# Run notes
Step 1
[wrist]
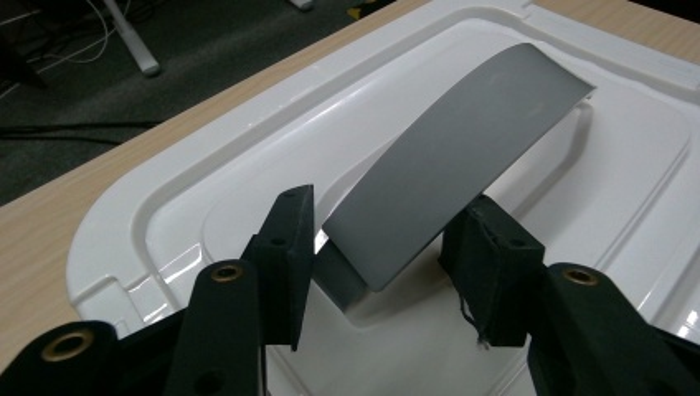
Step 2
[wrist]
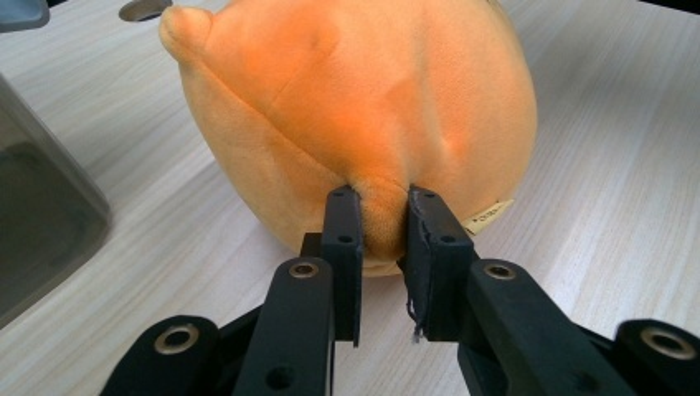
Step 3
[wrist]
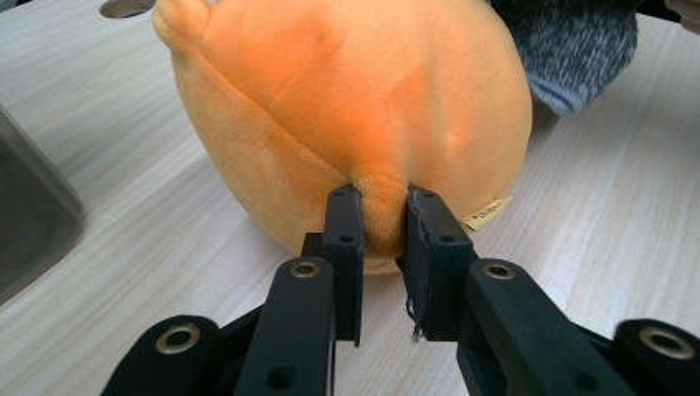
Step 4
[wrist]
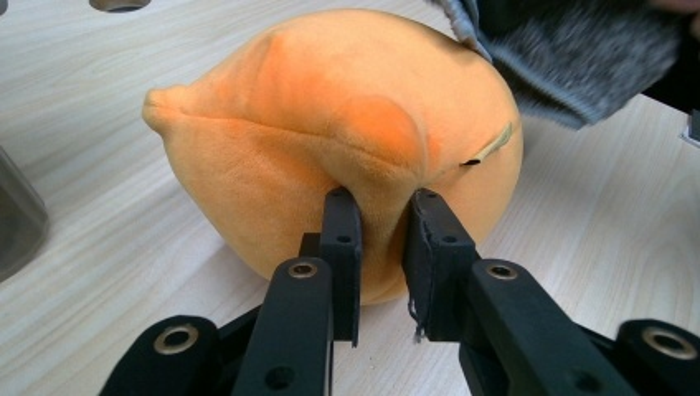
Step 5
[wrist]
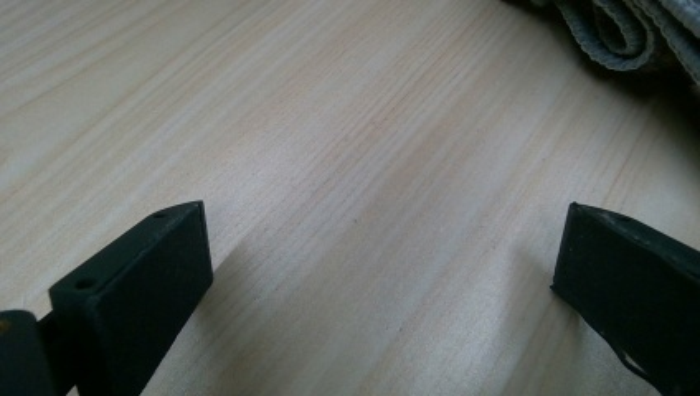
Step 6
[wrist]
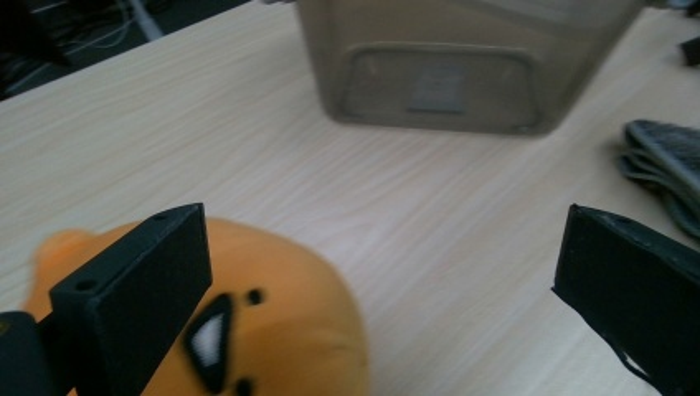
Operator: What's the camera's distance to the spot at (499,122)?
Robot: Approximately 1.0 feet.
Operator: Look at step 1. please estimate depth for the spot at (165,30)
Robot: 5.4 feet or so.
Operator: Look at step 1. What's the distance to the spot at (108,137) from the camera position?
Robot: Its depth is about 4.1 feet.
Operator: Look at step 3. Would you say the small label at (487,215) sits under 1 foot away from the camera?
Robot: Yes.
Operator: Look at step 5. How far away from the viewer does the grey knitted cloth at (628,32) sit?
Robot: That's 0.4 feet.
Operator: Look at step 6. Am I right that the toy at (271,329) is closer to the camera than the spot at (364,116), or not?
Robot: Yes.
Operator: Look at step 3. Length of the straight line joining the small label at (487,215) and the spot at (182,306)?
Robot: Estimated: 0.4 feet.
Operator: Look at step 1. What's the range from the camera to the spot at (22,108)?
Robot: It's 4.5 feet away.
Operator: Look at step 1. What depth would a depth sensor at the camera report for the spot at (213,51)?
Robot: It's 5.0 feet away.
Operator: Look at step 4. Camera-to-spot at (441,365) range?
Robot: I'd estimate 0.5 feet.
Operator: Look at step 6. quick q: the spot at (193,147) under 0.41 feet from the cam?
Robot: No.
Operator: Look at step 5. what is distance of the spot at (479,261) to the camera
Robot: Estimated at 0.3 feet.
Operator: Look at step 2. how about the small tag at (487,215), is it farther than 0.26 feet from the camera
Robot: Yes.
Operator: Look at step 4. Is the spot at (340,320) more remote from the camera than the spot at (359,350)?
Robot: No.
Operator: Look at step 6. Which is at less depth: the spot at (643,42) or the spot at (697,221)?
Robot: The spot at (697,221), I think.
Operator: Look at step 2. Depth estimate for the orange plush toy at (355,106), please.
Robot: The depth is 0.3 feet.
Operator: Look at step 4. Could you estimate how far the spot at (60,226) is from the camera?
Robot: Roughly 0.6 feet from the viewpoint.
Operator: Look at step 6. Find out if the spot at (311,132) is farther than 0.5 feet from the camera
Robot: Yes.
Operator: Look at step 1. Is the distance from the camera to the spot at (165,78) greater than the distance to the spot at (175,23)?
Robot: No.
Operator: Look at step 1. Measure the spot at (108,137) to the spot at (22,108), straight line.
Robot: Best guess: 1.5 feet.
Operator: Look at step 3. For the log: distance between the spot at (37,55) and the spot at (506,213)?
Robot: approx 1.2 feet
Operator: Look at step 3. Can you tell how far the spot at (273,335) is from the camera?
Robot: 0.2 feet, roughly.
